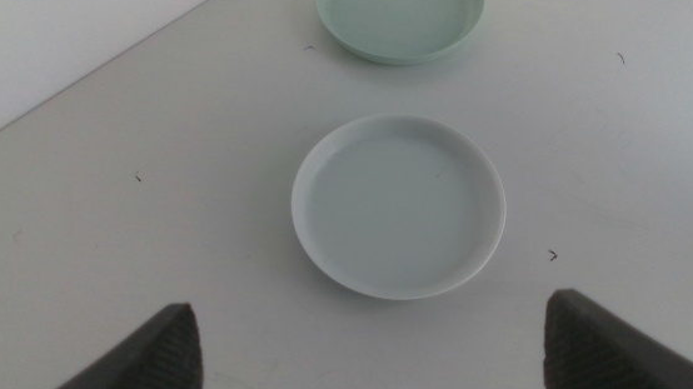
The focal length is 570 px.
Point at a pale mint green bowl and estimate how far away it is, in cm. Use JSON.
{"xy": [400, 11], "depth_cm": 68.3}
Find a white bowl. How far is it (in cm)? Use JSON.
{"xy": [398, 205], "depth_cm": 53.1}
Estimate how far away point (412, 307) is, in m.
0.47
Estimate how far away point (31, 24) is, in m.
0.51
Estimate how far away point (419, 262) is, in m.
0.49
